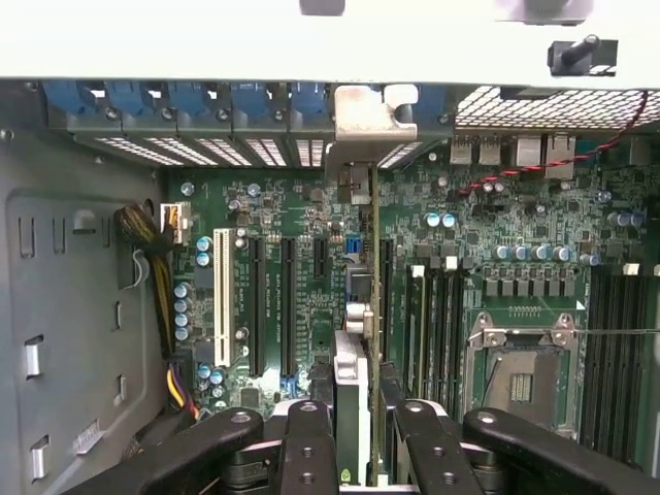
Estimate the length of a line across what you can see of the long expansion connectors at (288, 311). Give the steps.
Real span: about 8.9 cm
Opposite edges: (288, 238), (288, 374)
Span in pixels = 374 - 238 = 136 px
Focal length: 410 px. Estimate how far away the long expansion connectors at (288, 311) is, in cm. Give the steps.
Depth = focal length * real span / span in pixels = 410 * 8.9 / 136 = 26.8 cm
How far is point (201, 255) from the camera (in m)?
0.253
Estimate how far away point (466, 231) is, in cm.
26.4
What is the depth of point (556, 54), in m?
0.110
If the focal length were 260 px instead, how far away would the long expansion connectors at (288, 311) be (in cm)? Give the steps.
Depth = focal length * real span / span in pixels = 260 * 8.9 / 136 = 17.0 cm
